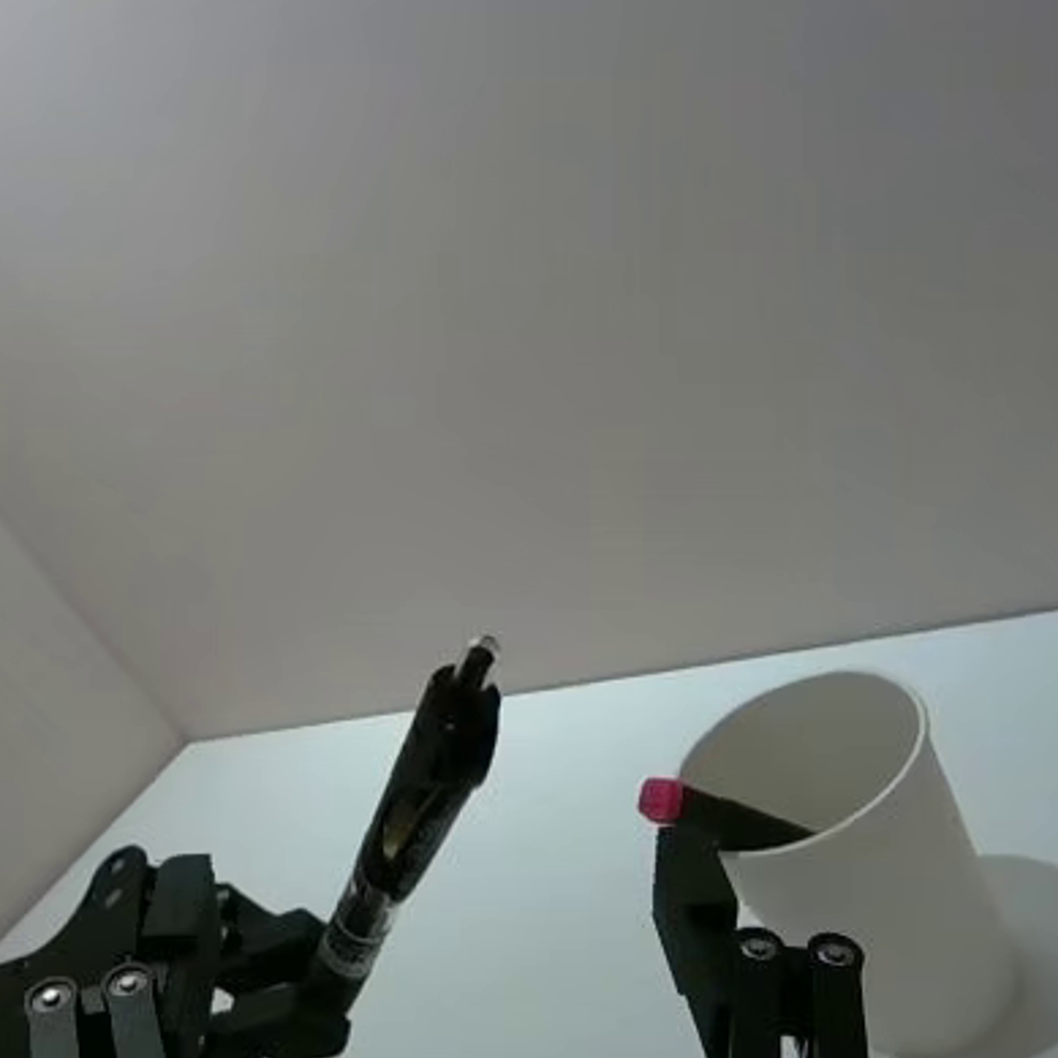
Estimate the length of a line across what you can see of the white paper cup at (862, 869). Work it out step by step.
Real span: about 13.4 cm
Edge pixels: (778, 690), (948, 1052)
Span in pixels = sqrt((948 - 778)^2 + (1052 - 690)^2) = 400 px
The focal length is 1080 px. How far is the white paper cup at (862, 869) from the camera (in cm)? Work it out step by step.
Distance = focal length * real span / span in pixels = 1080 * 13.4 / 400 = 36.2 cm
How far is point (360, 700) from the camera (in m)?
0.853
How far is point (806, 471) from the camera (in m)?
0.519
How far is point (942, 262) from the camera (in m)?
0.427
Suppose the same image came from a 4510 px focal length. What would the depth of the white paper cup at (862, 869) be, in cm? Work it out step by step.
Distance = focal length * real span / span in pixels = 4510 * 13.4 / 400 = 151.1 cm
